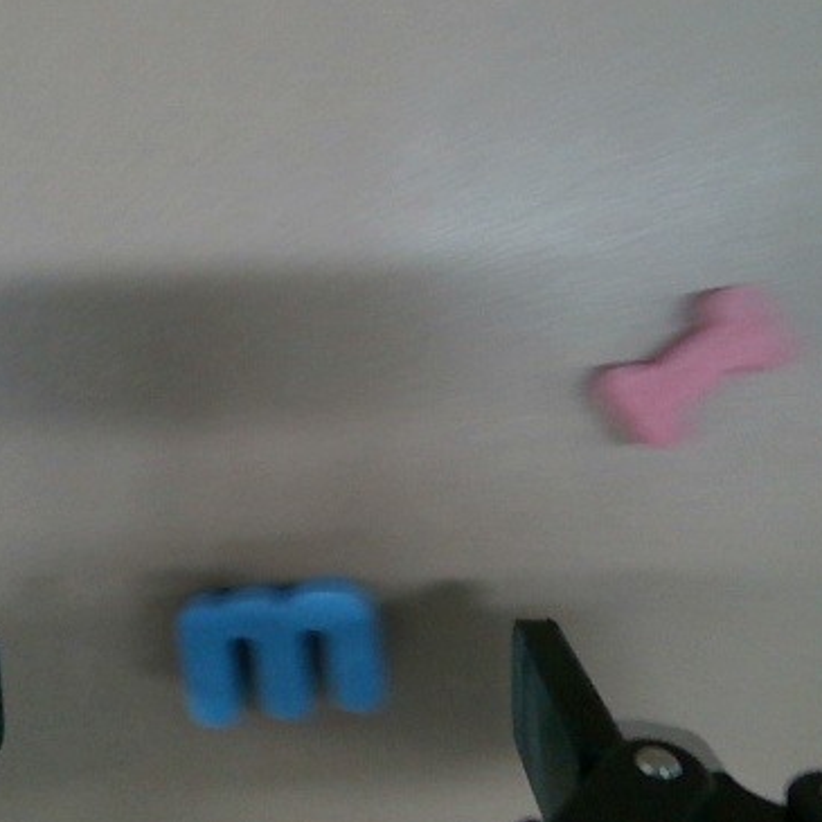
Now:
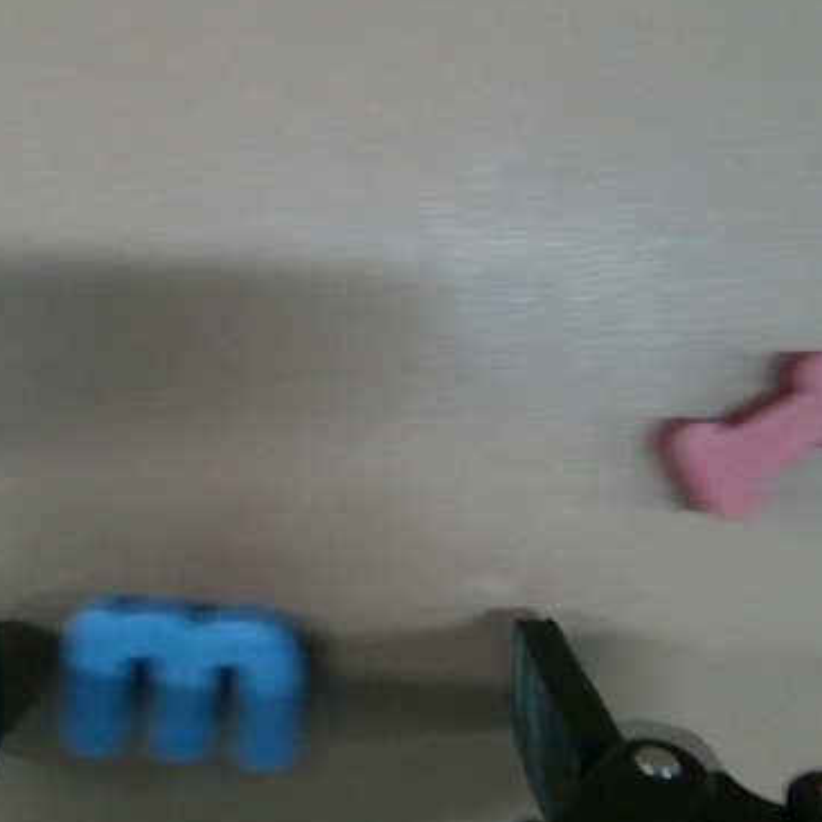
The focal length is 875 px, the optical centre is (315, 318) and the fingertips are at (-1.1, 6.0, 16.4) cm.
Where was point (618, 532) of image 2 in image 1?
[568, 471]
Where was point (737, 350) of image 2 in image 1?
[650, 296]
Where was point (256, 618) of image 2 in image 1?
[330, 587]
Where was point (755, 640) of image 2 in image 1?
[700, 550]
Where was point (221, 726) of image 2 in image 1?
[319, 681]
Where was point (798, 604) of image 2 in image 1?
[734, 512]
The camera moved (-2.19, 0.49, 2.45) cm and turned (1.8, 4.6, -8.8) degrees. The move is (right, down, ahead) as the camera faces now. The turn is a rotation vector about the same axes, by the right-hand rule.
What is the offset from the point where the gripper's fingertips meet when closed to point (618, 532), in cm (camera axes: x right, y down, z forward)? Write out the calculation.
Match in image 1: (568, 471)
Lens distortion: small
With the camera's turn undone = (568, 471) rotated by (-1.8, -4.6, 8.8) degrees = (467, 528)
Shift in x = 467 − 618 = -151 px
Pixels from centre = 467 − 315 = 152 px
Depth = (focal length × move right − pixels from centre × move ahead) ÷ shift = (875 × (-2.19) − 152 × 2.45) ÷ (-151) = (-1916.25 − 372.4) ÷ (-151) = -2288.65 ÷ (-151) = 15.2 cm
Right of the camera = (x − centre x) × depth ÷ focal length = (618 − 315) × 15.2 ÷ 875 = 5.3 cm
Down from the camera = (y − centre y) × depth ÷ focal length = (532 − 318) × 15.2 ÷ 875 = 3.7 cm
Offset = (right, down, depth) − fingertips = (5.3, 3.7, 15.2) − (-1.1, 6.0, 16.4) = (6.4, -2.3, -1.2) cm
Between the fingers? no
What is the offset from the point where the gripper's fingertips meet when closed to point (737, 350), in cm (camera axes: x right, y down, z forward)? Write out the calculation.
Match in image 1: (650, 296)
Lens distortion: small
With the camera's turn undone = (650, 296) rotated by (-1.8, -4.6, 8.8) degrees = (569, 368)
Shift in x = 569 − 737 = -168 px
Pixels from centre = 569 − 315 = 254 px
Depth = (focal length × move right − pixels from centre × move ahead) ÷ shift = (875 × (-2.19) − 254 × 2.45) ÷ (-168) = (-1916.25 − 622.3) ÷ (-168) = -2538.55 ÷ (-168) = 15.1 cm
Right of the camera = (x − centre x) × depth ÷ focal length = (737 − 315) × 15.1 ÷ 875 = 7.3 cm
Down from the camera = (y − centre y) × depth ÷ focal length = (350 − 318) × 15.1 ÷ 875 = 0.6 cm
Offset = (right, down, depth) − fingertips = (7.3, 0.6, 15.1) − (-1.1, 6.0, 16.4) = (8.4, -5.4, -1.3) cm
Between the fingers? no
